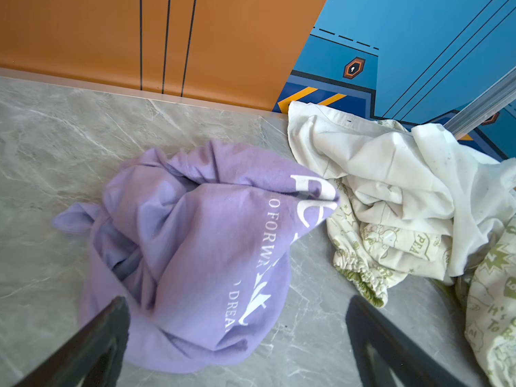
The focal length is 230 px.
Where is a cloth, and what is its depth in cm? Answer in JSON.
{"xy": [197, 222], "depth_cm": 18.5}
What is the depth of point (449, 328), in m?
0.331
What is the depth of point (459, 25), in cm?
45.2
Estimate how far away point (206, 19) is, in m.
0.358
